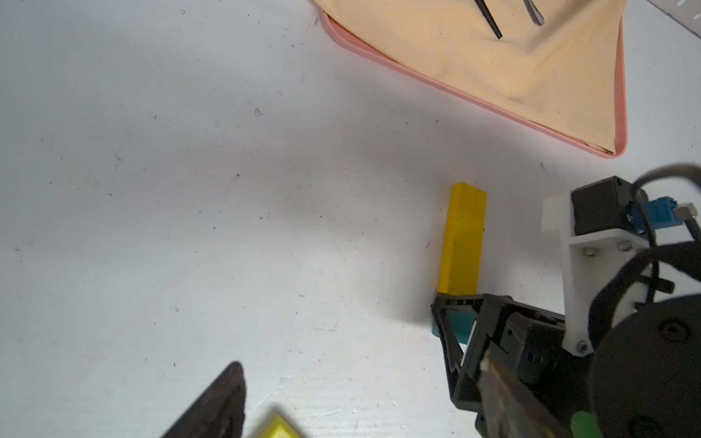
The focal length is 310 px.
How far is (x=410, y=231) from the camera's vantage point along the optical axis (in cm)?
25.8

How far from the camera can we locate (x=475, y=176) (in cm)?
28.8

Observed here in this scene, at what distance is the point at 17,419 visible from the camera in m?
0.17

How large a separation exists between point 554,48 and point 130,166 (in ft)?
1.35

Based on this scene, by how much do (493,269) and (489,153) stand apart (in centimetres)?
10.4

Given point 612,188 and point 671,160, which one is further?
point 671,160

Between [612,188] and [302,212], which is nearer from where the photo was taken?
[612,188]

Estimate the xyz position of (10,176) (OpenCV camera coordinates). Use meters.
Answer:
(-0.191, -0.023, 0.179)

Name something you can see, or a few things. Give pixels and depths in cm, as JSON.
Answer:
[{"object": "teal block", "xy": [458, 331], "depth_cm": 22.2}, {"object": "yellow block", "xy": [461, 242], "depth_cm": 25.8}]

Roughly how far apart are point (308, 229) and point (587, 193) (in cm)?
17.5

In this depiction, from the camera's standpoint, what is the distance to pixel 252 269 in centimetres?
21.6

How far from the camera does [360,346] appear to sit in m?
0.23

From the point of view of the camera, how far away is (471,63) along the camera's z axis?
0.953ft

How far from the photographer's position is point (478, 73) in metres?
0.29

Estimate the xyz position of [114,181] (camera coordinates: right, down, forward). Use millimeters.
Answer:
(-145, -22, 195)

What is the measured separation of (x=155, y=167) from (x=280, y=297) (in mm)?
114

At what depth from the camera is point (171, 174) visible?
205mm

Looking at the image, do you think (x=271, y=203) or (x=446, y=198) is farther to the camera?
(x=446, y=198)
